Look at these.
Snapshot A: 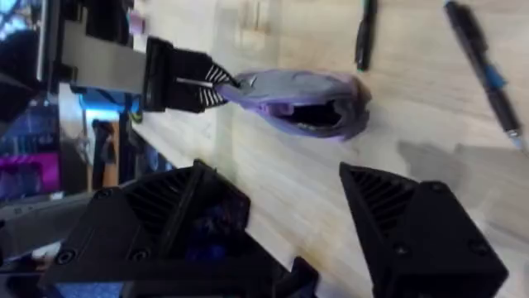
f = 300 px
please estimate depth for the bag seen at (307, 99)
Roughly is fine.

Maybe 32 cm.

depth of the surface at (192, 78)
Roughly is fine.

The camera is 42 cm from the surface at (192, 78).

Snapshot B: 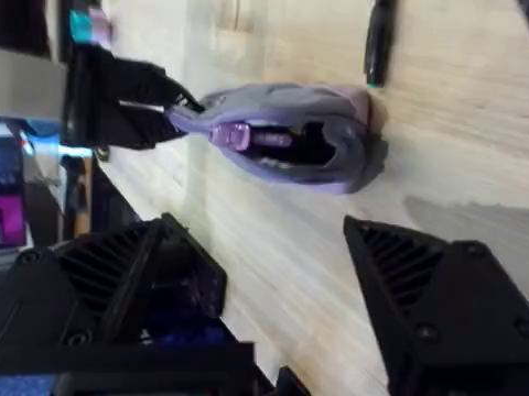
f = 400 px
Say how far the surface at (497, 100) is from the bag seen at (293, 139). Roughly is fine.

About 12 cm.

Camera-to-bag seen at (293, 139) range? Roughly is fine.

The depth is 28 cm.

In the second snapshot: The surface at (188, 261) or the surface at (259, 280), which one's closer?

The surface at (259, 280) is nearer the lens.

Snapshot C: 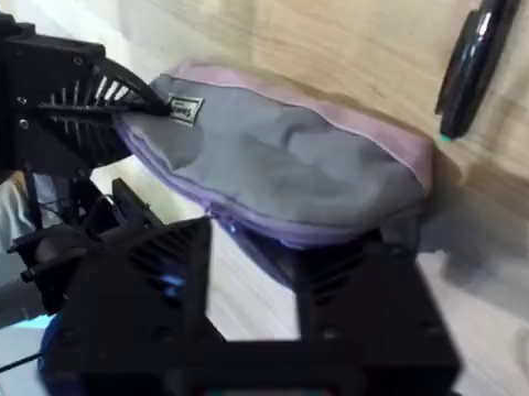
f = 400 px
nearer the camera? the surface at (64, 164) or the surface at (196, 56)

Pretty sure it's the surface at (64, 164).

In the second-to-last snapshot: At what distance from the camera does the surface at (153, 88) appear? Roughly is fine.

The surface at (153, 88) sits about 39 cm away.

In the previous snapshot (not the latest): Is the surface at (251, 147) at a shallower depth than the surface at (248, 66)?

Yes

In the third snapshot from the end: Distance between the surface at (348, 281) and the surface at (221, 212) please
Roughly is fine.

29 cm or so.

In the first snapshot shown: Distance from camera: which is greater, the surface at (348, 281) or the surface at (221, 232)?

the surface at (221, 232)

